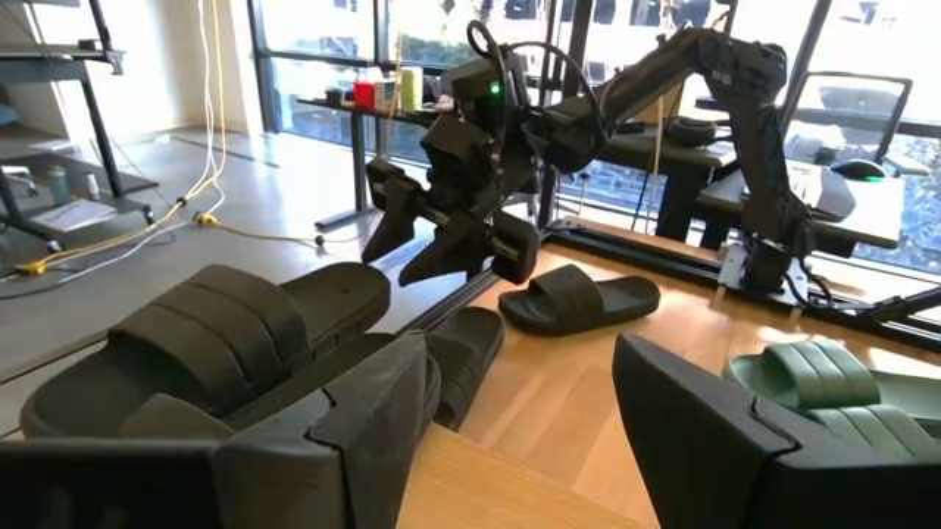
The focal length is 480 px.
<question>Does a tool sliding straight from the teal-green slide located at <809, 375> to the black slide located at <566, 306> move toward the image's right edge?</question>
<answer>No.</answer>
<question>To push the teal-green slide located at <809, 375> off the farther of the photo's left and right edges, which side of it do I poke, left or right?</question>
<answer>Right.</answer>
